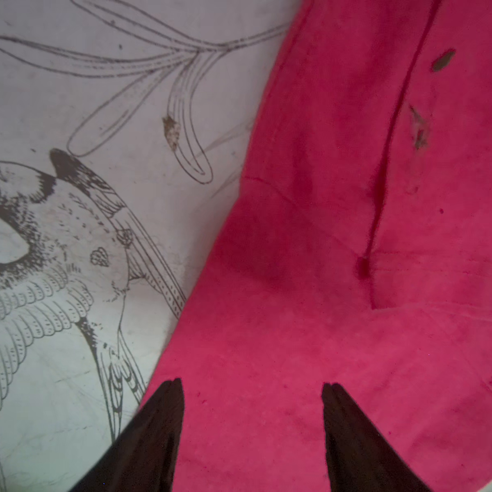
Compared with the jaws, the crimson cloth near (x=434, y=263) is off to the right.
Along the camera's viewing axis, the crimson cloth near (x=434, y=263) is 12.4 cm out.
